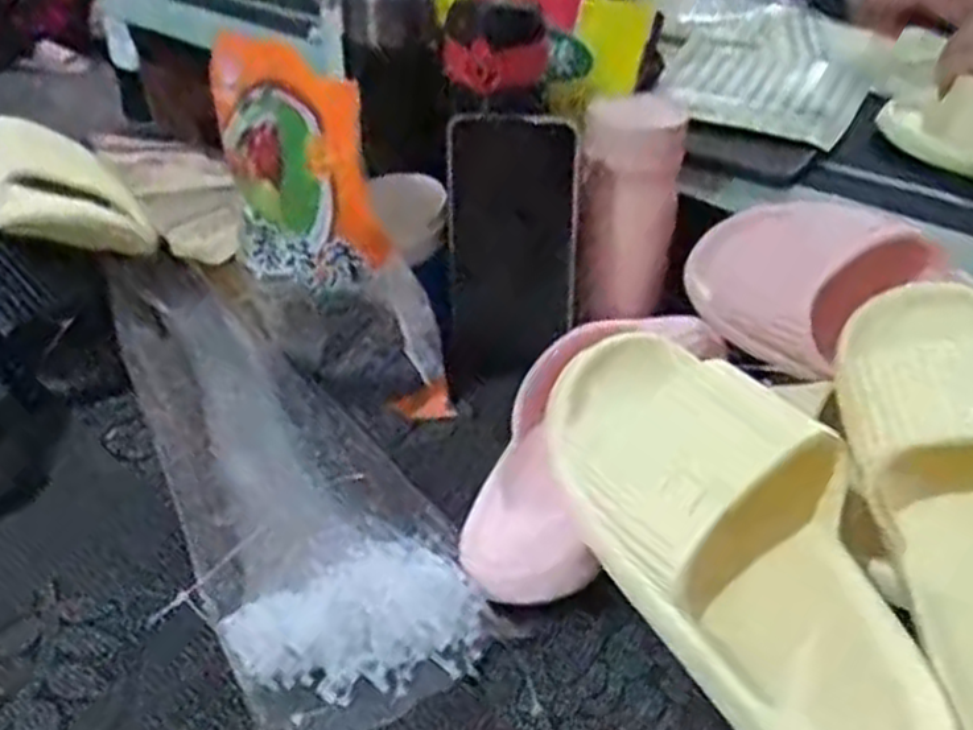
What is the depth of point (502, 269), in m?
0.628
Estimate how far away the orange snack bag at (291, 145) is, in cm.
58.1
